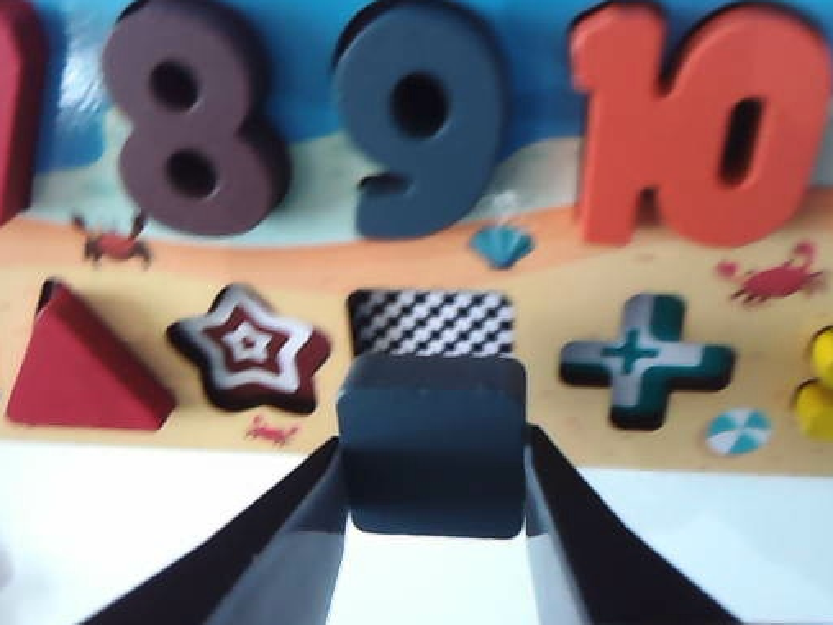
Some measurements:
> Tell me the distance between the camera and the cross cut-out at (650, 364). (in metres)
0.164 m
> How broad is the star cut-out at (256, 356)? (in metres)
0.033 m
